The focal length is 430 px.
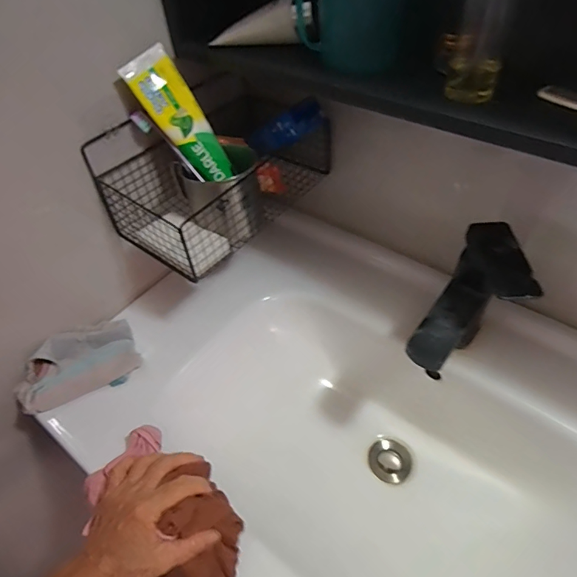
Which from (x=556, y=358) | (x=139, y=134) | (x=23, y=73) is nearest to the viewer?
(x=23, y=73)

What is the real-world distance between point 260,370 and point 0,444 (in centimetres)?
35.0

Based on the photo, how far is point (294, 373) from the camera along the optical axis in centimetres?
62.8

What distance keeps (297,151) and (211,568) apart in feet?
1.535

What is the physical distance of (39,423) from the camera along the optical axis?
0.522 metres

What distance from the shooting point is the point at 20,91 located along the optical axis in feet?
1.102

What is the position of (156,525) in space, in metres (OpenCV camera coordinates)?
(-0.118, 0.211, 0.385)

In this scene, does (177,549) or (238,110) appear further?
(238,110)

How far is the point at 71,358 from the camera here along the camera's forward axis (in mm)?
561

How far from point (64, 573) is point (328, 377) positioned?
1.265 feet

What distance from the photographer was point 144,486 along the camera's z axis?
1.334ft

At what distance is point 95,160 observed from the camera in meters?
0.504

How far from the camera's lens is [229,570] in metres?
0.400

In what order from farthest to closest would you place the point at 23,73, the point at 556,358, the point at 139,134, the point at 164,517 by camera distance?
the point at 556,358
the point at 139,134
the point at 164,517
the point at 23,73

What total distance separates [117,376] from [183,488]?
199 mm

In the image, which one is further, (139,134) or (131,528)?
(139,134)

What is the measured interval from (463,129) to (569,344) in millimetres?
368

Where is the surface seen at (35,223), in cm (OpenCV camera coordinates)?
(-32.6, -8.4, 55.7)

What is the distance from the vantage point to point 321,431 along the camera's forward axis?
61.6cm

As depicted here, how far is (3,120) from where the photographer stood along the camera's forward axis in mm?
373

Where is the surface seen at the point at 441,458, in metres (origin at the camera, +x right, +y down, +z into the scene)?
(0.201, 0.224, 0.568)

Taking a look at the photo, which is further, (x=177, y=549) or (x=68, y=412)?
(x=68, y=412)

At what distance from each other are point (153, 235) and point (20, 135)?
0.157 meters
